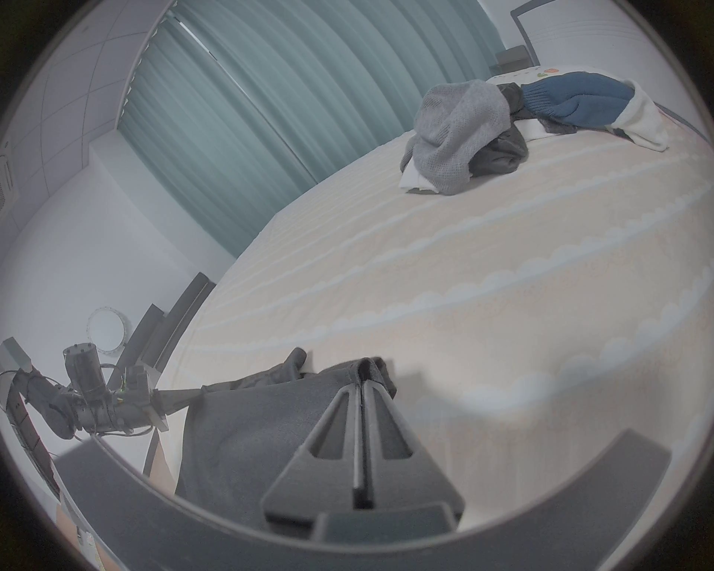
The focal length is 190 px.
Identify whichever of the spot at pixel [293, 124] and the spot at pixel [475, 150] lies farther from the camera. Answer in a sentence.
=> Comparing the spot at pixel [293, 124] with the spot at pixel [475, 150], the object at greater depth is the spot at pixel [293, 124].
Tell me how far into the scene the spot at pixel [326, 245] sits, measured from the camera. (Unit: centimeters) Round it. Answer in a sentence.
=> The scene depth at the spot at pixel [326, 245] is 34 centimeters.
Check whether the distance from the camera to the spot at pixel [239, 318] is below 20 centimeters.
=> No
between the spot at pixel [338, 225] and the spot at pixel [195, 260] which is further from camera
Answer in a sentence.
=> Ranking the spot at pixel [338, 225] and the spot at pixel [195, 260] by depth, the farther comes out as the spot at pixel [195, 260].
From the camera, how far is the spot at pixel [460, 380]? (Unit: centimeters) Round it. Answer in a sentence.
=> Measured from the camera, the spot at pixel [460, 380] is 10 centimeters away.
